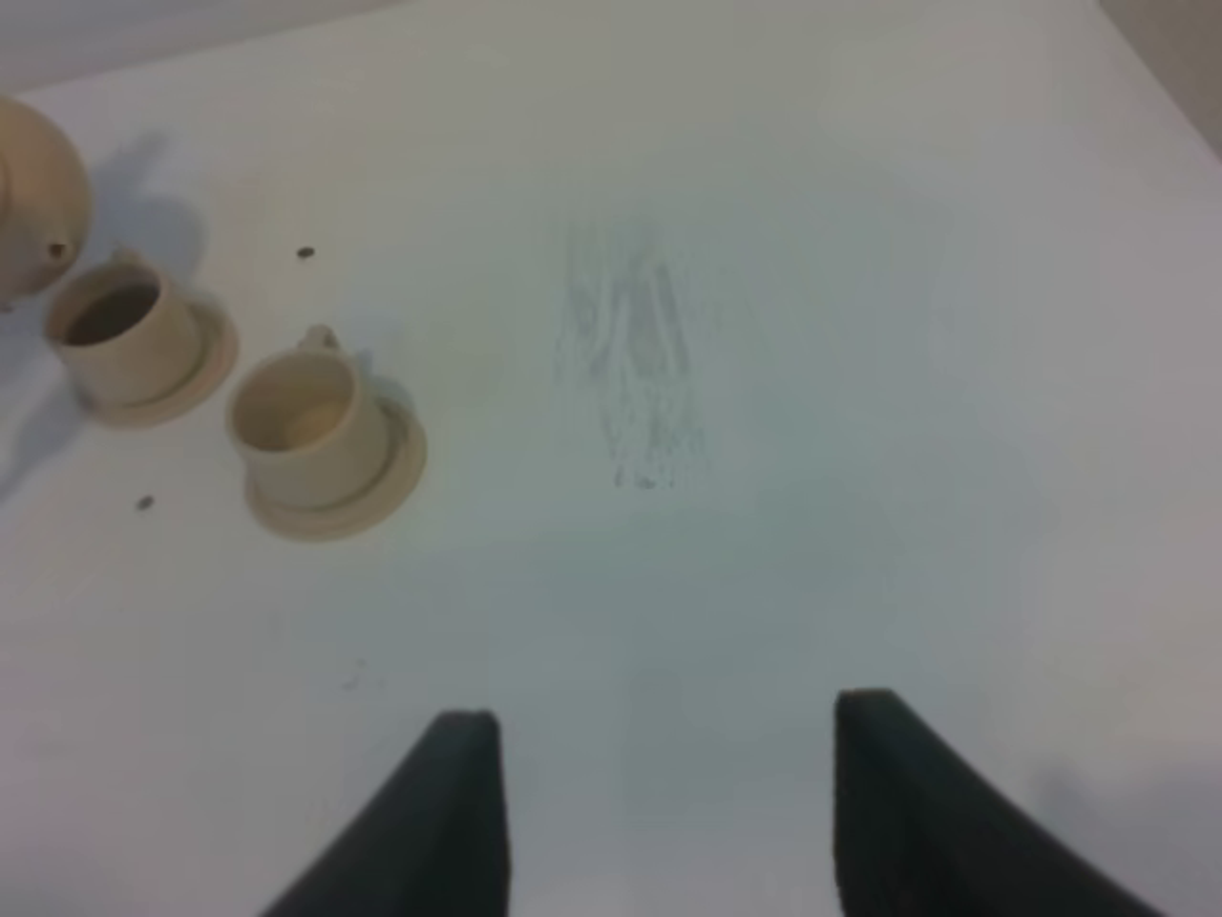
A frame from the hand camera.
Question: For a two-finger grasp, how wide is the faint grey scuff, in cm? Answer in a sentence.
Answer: For the faint grey scuff, the width is 5.9 centimetres.

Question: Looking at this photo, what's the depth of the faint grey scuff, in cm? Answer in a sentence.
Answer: In this image, the depth of the faint grey scuff is roughly 51.6 centimetres.

